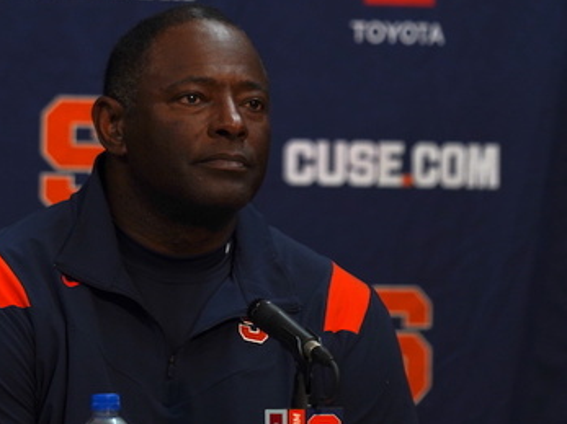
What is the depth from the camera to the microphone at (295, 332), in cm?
508.2
